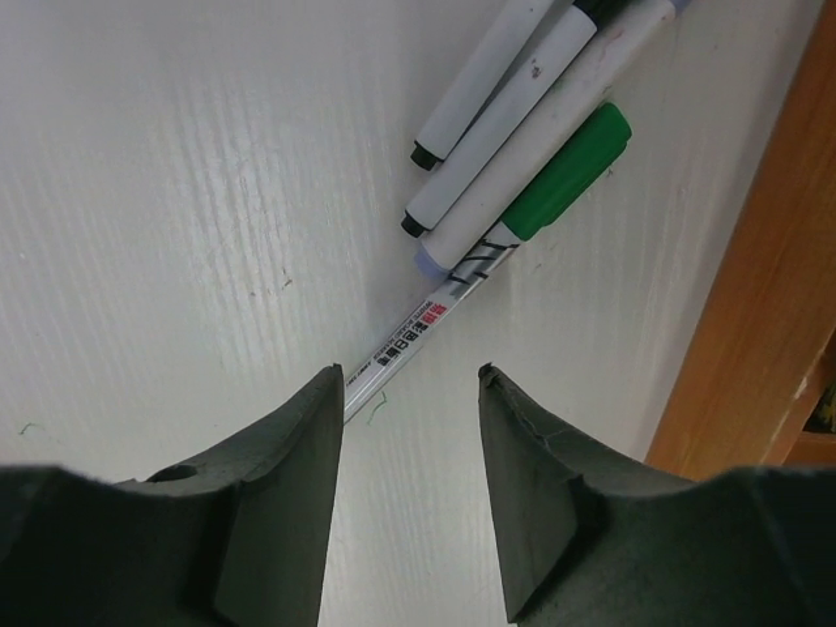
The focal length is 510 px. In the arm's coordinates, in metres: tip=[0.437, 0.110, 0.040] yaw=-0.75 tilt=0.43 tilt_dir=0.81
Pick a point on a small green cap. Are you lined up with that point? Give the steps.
Small green cap: pixel (596, 144)
Where the gripper would land: (411, 340)
Error right in the image ≈ 0.050 m
Error up in the image ≈ 0.062 m
Image right, in the arm's axes = (cos(yaw), sin(yaw)) = (cos(-0.75), sin(-0.75)) = (0.732, -0.682)
Image up, in the arm's axes = (-sin(yaw), cos(yaw)) = (0.682, 0.732)
Move = error right × image right + error up × image up = 0.050 × (0.732, -0.682) + 0.062 × (0.682, 0.732) = (0.079, 0.011) m
Target = tip + move = (0.437, 0.110) + (0.079, 0.011) = (0.516, 0.121) m
Distance to move = √(0.079² + 0.011²) = 0.080 m
Lined up (within 0.02 m)? 0.080 ≥ 0.02, so no
